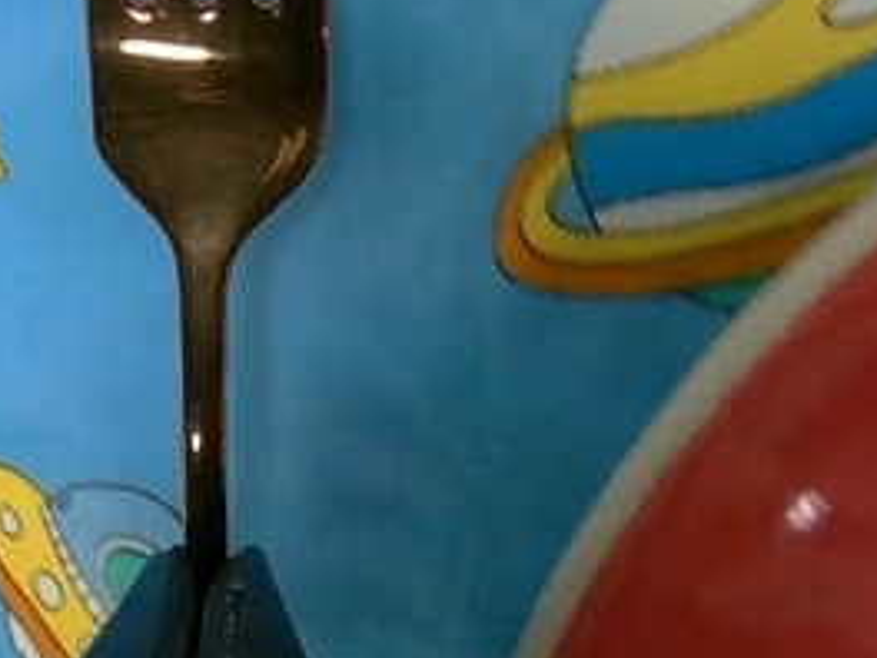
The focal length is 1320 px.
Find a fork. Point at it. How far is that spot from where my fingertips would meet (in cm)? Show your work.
Where the fingertips would meet: pixel (212, 578), depth ≈ 14.9 cm
Fork: pixel (204, 81), depth ≈ 13.0 cm
Forward = object depth − fingertip depth = 13.0 − 14.9 = -1.9 cm
Right of the fingertips ≈ 0.0 cm
Down from the fingertips ≈ -5.1 cm
Total distance = √(forward² + right² + down²) = √((-1.9)² + 0.0² + (-5.1)²) = 5.4 cm
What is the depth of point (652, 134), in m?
0.122
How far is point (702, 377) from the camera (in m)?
0.109
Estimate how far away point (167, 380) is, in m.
0.162
